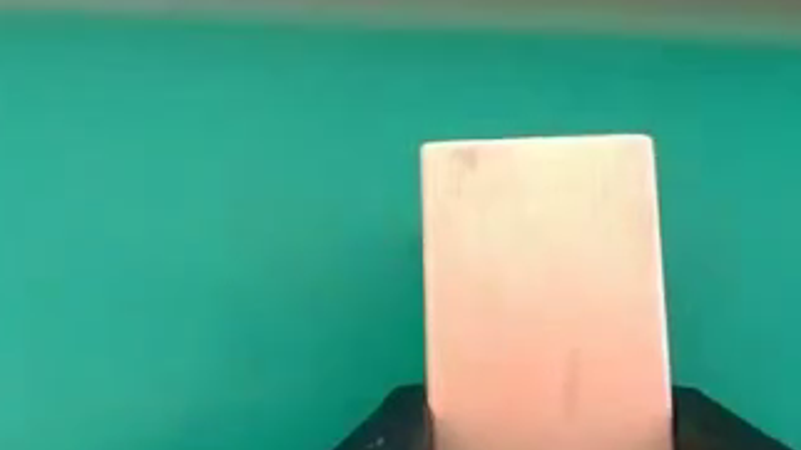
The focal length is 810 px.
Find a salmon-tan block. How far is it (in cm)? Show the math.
Pixel: (553, 289)
Endpoints: (429, 395), (670, 385)
Apparent span = √((670 − 429)² + (395 − 385)²) = 241 px
Actual span ≈ 2.8 cm
Depth = focal length × actual span ÷ apparent span = 810 × 2.8 ÷ 241 = 9.4 cm
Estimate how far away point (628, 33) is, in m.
0.151
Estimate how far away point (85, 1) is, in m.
0.143
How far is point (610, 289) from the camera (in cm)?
9.7
